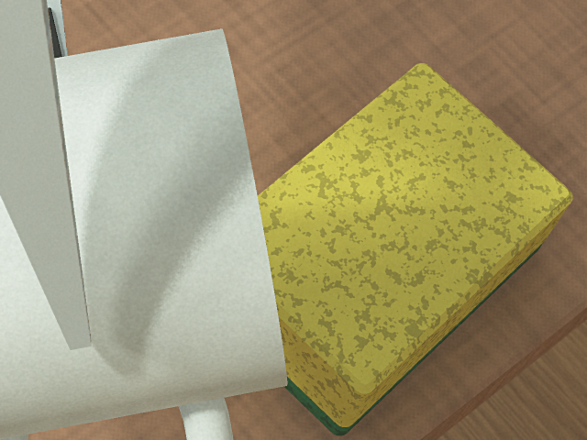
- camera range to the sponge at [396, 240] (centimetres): 52
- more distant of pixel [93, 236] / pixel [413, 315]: pixel [413, 315]
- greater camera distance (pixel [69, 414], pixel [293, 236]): pixel [293, 236]
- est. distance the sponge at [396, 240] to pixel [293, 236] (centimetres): 3
